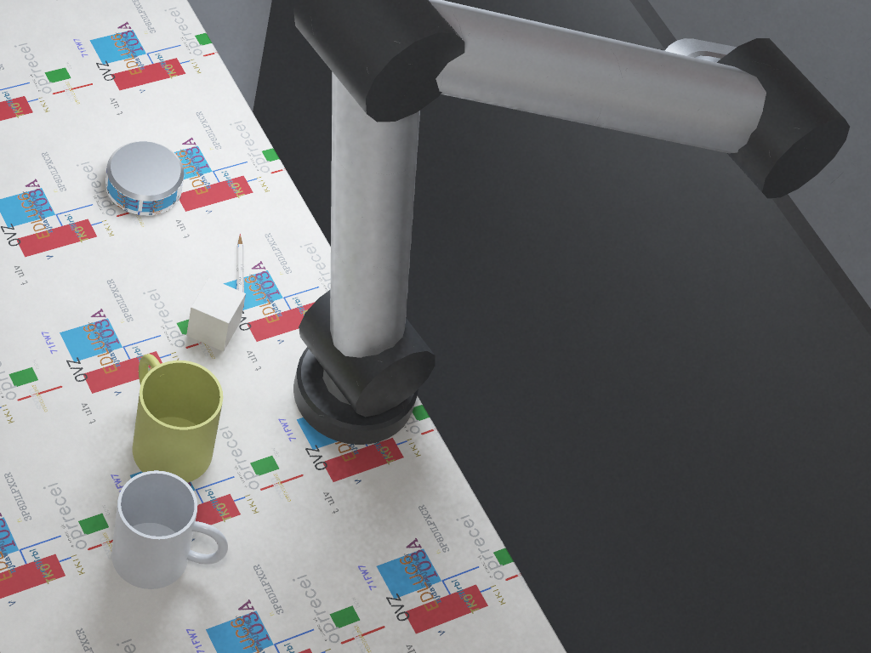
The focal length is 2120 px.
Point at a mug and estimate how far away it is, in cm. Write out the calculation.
Location: (158, 516)
Edges: (111, 549), (197, 509)
Span in pixels = √((197 - 111)² + (549 - 509)²) = 95 px
Physical span ≈ 9.3 cm
Depth = focal length · physical span / span in pixels = 2120 · 9.3 / 95 = 207.5 cm
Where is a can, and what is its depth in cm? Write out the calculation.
Location: (144, 178)
Edges: (105, 178), (183, 178)
Span in pixels = 183 - 105 = 78 px
Physical span ≈ 8.4 cm
Depth = focal length · physical span / span in pixels = 2120 · 8.4 / 78 = 228.3 cm
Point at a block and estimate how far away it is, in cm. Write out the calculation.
Location: (215, 315)
Edges: (203, 342), (227, 285)
Span in pixels = √((227 - 203)² + (342 - 285)²) = 62 px
Physical span ≈ 6.7 cm
Depth = focal length · physical span / span in pixels = 2120 · 6.7 / 62 = 229.1 cm
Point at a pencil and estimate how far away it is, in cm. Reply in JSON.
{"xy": [240, 265], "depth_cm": 231.7}
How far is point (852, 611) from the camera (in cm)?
225.7
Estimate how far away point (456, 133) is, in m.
2.77
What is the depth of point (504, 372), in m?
2.85
